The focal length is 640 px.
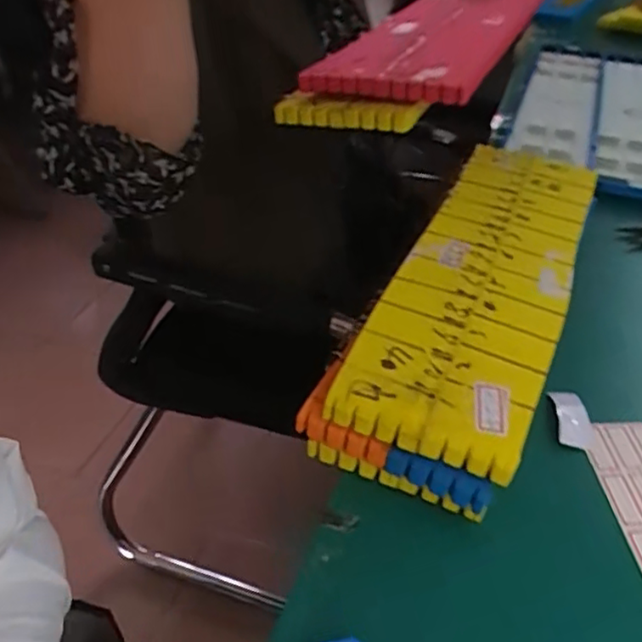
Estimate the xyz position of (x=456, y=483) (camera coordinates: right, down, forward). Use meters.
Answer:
(0.065, 0.078, 0.306)

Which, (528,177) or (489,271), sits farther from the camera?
(528,177)

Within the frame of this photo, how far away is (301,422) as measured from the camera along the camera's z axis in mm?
335

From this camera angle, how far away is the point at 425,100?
0.42m

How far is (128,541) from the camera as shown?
42.00 inches

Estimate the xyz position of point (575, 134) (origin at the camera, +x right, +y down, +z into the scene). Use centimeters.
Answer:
(26.9, -19.7, 67.6)

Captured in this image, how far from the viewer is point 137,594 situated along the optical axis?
102.4 cm

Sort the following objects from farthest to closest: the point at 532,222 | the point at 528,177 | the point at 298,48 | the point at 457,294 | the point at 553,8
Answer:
the point at 553,8 > the point at 298,48 > the point at 528,177 > the point at 532,222 > the point at 457,294

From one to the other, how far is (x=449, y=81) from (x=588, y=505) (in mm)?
272

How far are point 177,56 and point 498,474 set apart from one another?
0.53 meters

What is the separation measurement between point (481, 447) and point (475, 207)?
0.23m

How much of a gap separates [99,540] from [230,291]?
1.929ft

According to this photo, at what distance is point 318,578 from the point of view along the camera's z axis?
0.29m

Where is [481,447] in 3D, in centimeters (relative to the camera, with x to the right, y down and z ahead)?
(7.6, 6.0, 30.2)

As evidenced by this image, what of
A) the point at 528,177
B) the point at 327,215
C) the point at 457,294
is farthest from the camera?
the point at 327,215

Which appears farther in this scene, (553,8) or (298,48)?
(553,8)

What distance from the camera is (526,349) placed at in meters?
0.35

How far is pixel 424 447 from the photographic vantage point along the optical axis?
0.31 metres

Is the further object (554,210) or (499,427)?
(554,210)

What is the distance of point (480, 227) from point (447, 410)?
0.19 metres

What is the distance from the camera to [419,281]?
0.40m

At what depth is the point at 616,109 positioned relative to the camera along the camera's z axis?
73.1cm

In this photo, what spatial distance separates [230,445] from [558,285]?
77.0 centimetres
